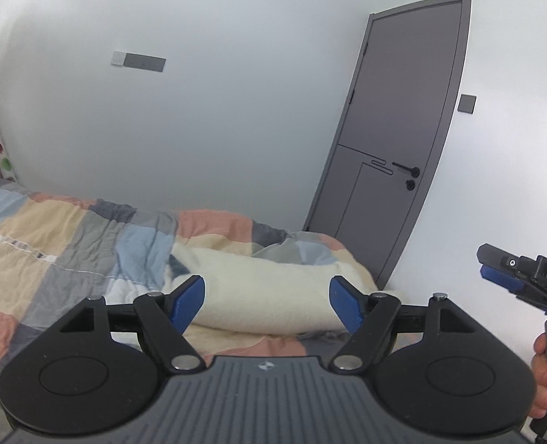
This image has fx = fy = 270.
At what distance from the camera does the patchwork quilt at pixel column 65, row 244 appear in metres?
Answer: around 0.55 m
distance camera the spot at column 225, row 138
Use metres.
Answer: around 1.69 m
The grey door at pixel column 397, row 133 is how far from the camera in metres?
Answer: around 1.35 m
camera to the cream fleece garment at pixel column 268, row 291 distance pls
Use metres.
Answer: around 0.52 m
